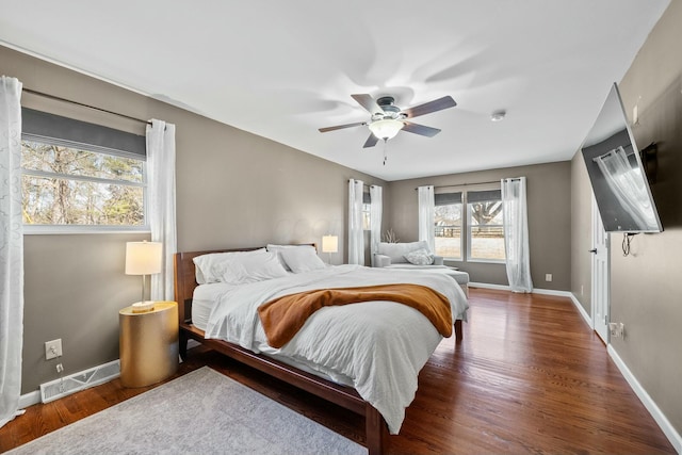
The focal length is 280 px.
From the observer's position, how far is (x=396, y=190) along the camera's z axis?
6.95 meters

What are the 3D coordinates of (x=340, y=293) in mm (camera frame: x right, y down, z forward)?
(-4, 463, 1962)

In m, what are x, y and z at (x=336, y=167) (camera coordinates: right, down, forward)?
(-0.09, -1.12, 5.23)

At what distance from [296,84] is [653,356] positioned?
3.25 metres

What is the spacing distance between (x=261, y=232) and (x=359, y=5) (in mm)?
2834

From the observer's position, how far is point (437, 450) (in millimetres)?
1562

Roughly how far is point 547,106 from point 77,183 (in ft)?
14.4

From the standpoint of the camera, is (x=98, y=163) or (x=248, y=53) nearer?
(x=248, y=53)

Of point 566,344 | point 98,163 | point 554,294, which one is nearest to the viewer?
point 98,163

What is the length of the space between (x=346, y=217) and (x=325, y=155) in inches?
52.3

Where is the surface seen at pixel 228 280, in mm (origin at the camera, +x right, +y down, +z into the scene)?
(-1114, 528, 2771)

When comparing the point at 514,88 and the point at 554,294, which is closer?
the point at 514,88

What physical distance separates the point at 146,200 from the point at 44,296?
1042mm

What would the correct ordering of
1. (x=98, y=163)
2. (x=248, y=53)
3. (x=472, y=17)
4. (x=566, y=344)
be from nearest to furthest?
(x=472, y=17), (x=248, y=53), (x=98, y=163), (x=566, y=344)

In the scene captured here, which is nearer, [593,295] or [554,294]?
[593,295]

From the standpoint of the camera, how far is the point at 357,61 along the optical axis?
2.09m

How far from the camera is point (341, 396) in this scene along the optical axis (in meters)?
1.62

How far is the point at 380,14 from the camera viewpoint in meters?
1.66

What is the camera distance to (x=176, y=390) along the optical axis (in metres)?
2.17

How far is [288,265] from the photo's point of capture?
3.61 m

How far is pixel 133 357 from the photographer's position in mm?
2209

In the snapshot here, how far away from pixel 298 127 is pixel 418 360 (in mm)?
2875

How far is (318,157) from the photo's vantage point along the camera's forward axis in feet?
15.8
